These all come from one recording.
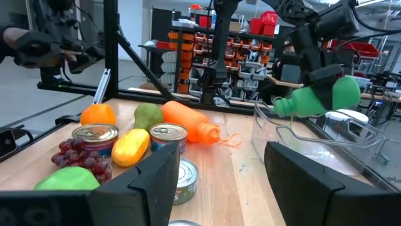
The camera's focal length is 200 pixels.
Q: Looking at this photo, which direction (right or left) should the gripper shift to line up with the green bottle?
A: Right
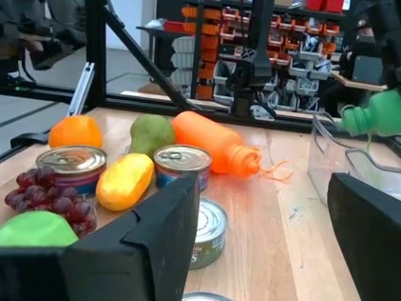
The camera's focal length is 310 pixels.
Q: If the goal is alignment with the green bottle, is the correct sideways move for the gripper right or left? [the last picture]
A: Right
